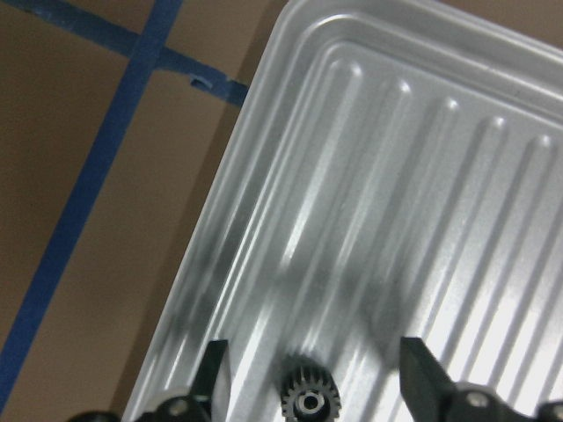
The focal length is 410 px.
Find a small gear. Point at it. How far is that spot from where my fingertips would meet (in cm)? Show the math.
Where the fingertips would meet: pixel (313, 359), depth ≈ 16.0 cm
Small gear: pixel (310, 391), depth ≈ 14.8 cm
Ahead = object depth − fingertip depth = 14.8 − 16.0 = -1.2 cm
Right of the fingertips ≈ -0.2 cm
Down from the fingertips ≈ 0.7 cm
Distance = √(ahead² + right² + down²) = √((-1.2)² + (-0.2)² + 0.7²) = 1.4 cm
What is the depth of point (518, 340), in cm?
15.7
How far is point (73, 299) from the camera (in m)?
0.16
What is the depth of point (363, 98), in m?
0.16
